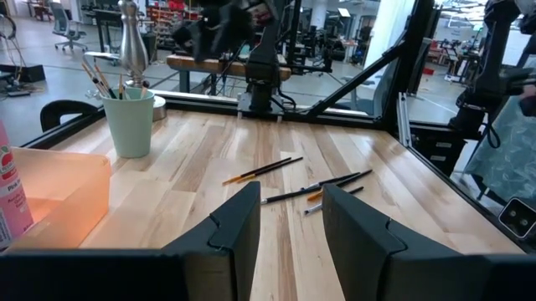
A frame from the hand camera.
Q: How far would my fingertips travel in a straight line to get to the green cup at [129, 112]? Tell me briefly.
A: About 16.2 in straight-line.
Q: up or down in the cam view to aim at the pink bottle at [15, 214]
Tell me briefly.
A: That's a move down.
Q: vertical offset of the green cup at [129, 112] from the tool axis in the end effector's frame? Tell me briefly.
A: It's 1.2 in down in the gripper's frame.
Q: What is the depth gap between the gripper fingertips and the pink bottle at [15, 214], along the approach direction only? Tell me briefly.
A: About 5.0 in along the axis.
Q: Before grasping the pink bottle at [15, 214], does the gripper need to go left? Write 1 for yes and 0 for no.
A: 1
